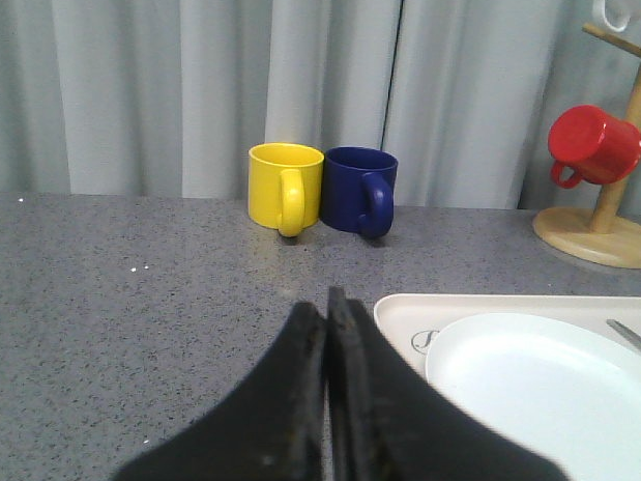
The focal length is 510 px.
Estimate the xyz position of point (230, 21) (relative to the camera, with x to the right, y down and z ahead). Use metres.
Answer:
(-0.106, -0.257, 0.589)

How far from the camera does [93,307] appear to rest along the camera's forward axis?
43.7 cm

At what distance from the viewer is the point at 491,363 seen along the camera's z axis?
40.9cm

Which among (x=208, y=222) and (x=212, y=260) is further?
(x=208, y=222)

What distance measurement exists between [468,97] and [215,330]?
1.420 feet

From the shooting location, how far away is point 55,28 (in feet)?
1.85

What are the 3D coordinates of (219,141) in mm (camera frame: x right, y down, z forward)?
(-130, -126, 645)

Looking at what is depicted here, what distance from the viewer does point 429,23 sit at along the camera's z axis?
583 mm

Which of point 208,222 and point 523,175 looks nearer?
point 208,222

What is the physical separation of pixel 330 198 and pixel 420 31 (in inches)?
8.66

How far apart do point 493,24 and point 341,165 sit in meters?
0.25

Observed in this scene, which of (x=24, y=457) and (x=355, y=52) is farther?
(x=355, y=52)

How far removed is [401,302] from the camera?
0.47m

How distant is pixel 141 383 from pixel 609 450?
1.042 feet

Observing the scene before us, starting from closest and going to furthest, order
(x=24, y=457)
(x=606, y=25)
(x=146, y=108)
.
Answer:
(x=24, y=457), (x=606, y=25), (x=146, y=108)

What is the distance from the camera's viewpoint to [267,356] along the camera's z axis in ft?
0.31

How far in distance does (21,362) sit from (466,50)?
0.56 metres

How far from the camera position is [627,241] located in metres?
0.62

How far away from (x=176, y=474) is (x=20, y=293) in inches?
18.15

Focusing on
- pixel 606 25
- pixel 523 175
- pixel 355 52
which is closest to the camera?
pixel 606 25

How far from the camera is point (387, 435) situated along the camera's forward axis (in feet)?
0.22

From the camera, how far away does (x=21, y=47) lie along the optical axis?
24.05 inches

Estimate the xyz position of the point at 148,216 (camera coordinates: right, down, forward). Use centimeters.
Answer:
(-20.4, -2.9, 60.5)
